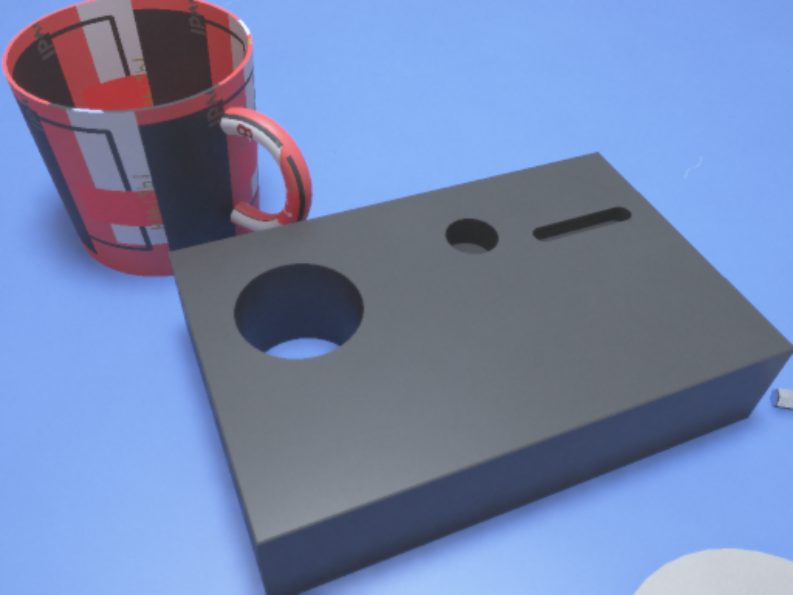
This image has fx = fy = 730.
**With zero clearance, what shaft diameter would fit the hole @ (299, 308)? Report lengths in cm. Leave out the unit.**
4

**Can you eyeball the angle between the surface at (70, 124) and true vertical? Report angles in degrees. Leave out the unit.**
3

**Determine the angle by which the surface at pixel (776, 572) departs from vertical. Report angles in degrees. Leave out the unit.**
90

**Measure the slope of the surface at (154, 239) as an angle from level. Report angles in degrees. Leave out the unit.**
86

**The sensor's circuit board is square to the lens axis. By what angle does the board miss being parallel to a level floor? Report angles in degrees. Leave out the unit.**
43

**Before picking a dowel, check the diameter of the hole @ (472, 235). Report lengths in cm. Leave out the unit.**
2

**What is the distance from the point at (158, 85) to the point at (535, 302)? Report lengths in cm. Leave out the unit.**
20

